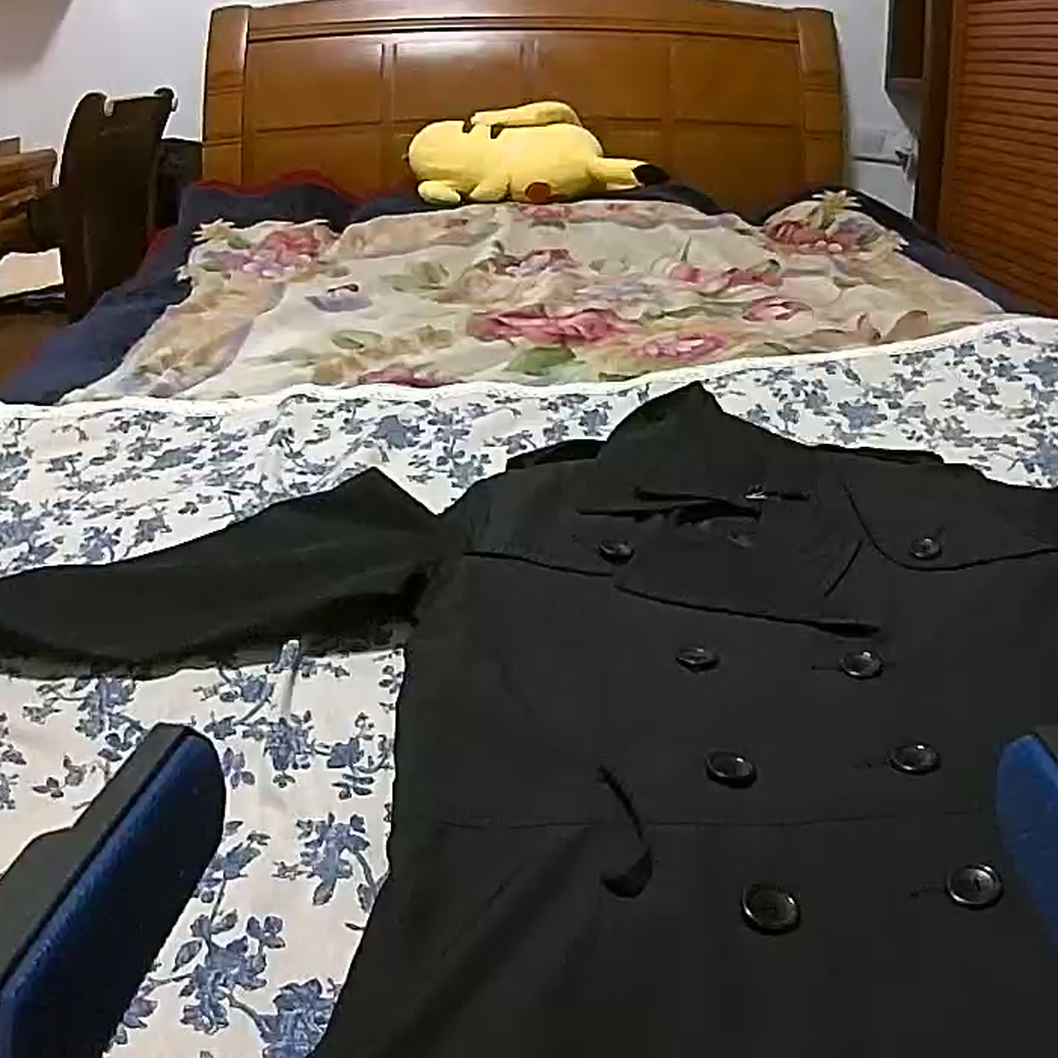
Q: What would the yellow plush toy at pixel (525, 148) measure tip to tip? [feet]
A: 1.3 feet
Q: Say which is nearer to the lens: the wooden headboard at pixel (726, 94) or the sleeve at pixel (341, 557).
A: the sleeve
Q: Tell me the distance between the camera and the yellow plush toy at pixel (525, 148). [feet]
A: 5.9 feet
